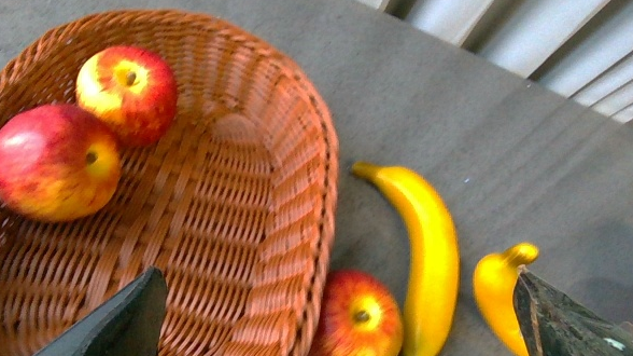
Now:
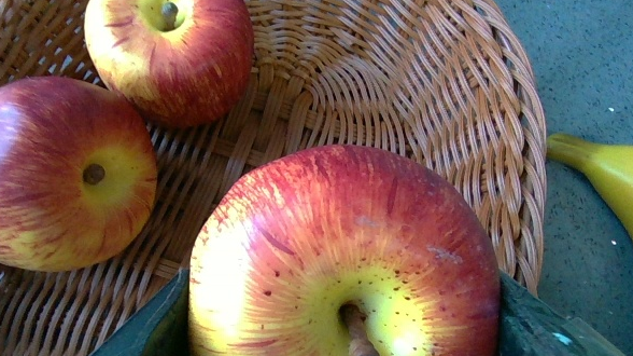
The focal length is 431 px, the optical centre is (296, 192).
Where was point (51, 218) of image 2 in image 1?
[72, 174]
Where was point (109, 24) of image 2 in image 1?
[97, 79]
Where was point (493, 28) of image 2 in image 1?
[311, 96]
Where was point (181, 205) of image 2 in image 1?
[128, 195]
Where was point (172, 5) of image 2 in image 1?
[133, 73]
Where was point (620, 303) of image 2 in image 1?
[399, 257]
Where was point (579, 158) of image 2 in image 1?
[372, 174]
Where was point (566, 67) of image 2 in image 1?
[366, 127]
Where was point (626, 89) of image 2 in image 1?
[400, 140]
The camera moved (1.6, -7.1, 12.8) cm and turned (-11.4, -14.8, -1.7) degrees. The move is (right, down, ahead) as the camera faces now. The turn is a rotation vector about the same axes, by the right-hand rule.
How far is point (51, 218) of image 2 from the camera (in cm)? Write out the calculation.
Match in image 1: (72, 174)
Lens distortion: small
With the camera's turn undone = (72, 174) rotated by (11.4, 14.8, 1.7) degrees = (197, 87)
Shift in x = 197 - 51 = 146 px
Pixels from centre = 197 - 296 = -99 px
Depth = (focal length * move right - pixels from centre * move ahead) / shift = (431 * 1.6 - (-99) * 12.8) / 146 = (689.6 - (-1267.2)) / 146 = 1956.8 / 146 = 13.4 cm
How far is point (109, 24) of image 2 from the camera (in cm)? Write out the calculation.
Match in image 1: (97, 79)
Lens distortion: small
With the camera's turn undone = (97, 79) rotated by (11.4, 14.8, 1.7) degrees = (216, -10)
Shift in x = 216 - 109 = 107 px
Pixels from centre = 216 - 296 = -80 px
Depth = (focal length * move right - pixels from centre * move ahead) / shift = (431 * 1.6 - (-80) * 12.8) / 107 = (689.6 - (-1024)) / 107 = 1713.6 / 107 = 16.0 cm
